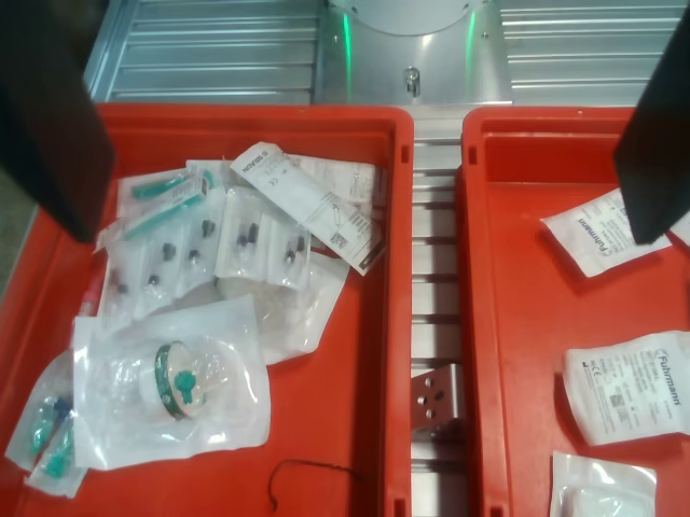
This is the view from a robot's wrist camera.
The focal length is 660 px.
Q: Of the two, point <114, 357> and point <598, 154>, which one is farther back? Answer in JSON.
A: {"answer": "point <598, 154>"}
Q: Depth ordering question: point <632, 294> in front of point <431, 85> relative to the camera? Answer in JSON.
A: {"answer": true}
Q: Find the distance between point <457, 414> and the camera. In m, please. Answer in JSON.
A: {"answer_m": 0.456}
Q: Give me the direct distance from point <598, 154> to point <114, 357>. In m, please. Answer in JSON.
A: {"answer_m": 0.431}
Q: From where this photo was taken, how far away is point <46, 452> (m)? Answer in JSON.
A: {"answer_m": 0.477}
